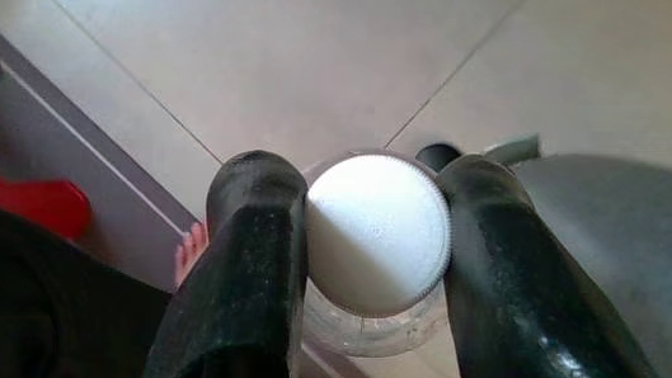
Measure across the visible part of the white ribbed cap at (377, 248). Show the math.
Real size ≈ 2.7 cm
Edges: (377, 155), (377, 316)
Size in the image = 316 - 155 = 161 px
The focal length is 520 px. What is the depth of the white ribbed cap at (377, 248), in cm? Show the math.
Distance = focal length * real size / size in the image = 520 * 2.7 / 161 = 8.7 cm
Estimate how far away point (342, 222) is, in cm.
8.8
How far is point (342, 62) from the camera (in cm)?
61.4
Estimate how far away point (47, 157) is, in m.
0.68
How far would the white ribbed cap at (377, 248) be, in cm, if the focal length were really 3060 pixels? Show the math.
Distance = focal length * real size / size in the image = 3060 * 2.7 / 161 = 51.3 cm
